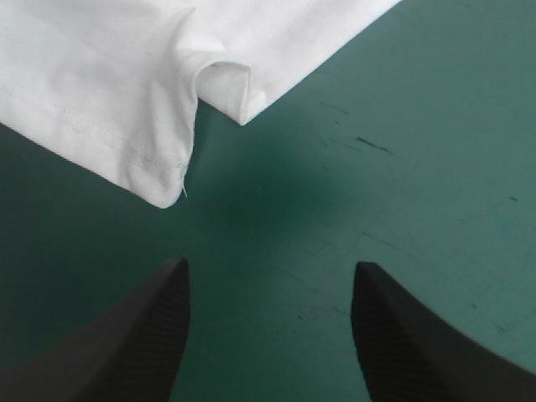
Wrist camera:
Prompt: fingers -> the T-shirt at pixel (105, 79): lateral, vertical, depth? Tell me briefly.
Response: 8.0 cm to the left, 4.8 cm up and 10.3 cm forward.

